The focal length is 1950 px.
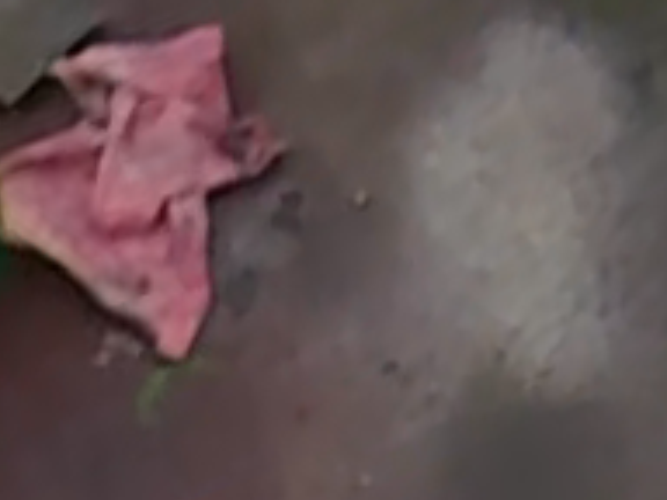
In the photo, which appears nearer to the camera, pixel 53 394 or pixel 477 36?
pixel 53 394

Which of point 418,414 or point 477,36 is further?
point 477,36

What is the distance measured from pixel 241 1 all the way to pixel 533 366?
1.235ft

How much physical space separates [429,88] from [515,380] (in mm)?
265

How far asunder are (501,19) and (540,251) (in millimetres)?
229

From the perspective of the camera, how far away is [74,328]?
144.9 centimetres

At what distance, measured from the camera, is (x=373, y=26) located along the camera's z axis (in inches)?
63.68

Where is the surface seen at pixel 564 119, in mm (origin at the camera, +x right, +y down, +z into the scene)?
(187, -107, 1609)

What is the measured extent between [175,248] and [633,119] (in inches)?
15.85

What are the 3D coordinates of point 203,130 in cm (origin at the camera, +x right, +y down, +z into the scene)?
(-10.2, -9.4, 153.1)

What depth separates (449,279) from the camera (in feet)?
4.981

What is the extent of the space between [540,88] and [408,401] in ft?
1.031

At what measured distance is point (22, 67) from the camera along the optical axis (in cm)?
156.5

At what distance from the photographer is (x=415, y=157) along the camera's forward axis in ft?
5.131

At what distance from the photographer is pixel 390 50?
1.618 meters

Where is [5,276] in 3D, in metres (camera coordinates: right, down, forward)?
(-0.244, 0.020, 1.436)

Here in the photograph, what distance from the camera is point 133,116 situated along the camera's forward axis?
5.015 ft

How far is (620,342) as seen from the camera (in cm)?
151.5

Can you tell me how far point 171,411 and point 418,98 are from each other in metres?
0.348

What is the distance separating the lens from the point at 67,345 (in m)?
1.443

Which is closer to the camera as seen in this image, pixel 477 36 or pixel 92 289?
pixel 92 289
